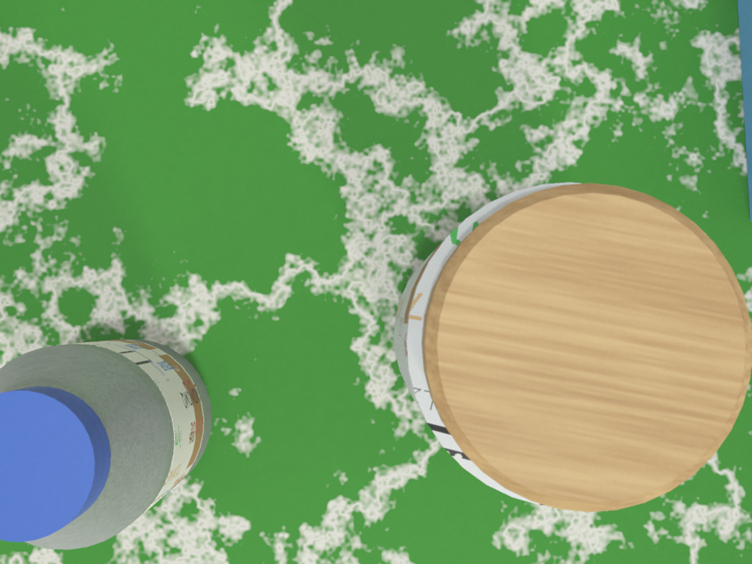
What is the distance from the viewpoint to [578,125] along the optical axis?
311 millimetres

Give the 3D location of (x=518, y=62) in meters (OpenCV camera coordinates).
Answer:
(0.043, -0.066, 0.311)

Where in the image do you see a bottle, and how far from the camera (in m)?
(95, 438), 0.211 m

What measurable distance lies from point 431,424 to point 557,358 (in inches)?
1.23

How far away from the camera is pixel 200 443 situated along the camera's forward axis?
0.291m

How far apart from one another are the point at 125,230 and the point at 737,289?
0.188 m

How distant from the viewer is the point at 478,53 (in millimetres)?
311

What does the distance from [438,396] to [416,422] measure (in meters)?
0.129

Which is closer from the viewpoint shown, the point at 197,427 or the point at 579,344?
the point at 579,344

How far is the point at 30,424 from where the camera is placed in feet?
0.680

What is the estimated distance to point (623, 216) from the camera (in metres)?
0.181

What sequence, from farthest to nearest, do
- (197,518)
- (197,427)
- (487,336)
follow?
(197,518), (197,427), (487,336)

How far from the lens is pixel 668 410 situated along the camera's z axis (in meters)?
0.180

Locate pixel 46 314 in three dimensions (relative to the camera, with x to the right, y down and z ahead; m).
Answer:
(-0.097, 0.010, 0.308)

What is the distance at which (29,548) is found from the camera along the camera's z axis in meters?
0.305

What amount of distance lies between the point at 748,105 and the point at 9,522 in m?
0.231

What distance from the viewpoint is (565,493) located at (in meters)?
0.179

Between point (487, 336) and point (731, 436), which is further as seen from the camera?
point (731, 436)
